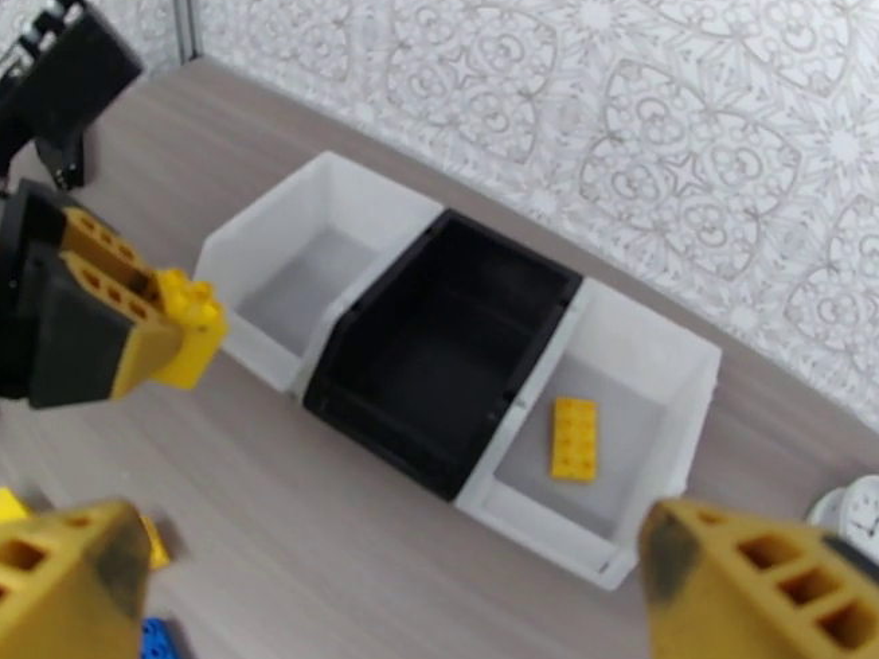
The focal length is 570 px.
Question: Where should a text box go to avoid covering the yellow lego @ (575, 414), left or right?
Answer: Left

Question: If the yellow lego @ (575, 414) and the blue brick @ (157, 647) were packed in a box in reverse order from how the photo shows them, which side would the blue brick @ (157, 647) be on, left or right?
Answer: Right

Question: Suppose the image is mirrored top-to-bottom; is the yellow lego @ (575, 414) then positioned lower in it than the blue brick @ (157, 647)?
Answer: Yes

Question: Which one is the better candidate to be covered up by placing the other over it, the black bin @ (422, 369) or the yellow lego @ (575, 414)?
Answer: The yellow lego

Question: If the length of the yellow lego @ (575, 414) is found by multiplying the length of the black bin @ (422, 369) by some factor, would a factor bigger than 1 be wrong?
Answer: Yes

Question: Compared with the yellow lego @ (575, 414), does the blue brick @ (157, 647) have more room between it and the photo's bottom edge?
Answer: No

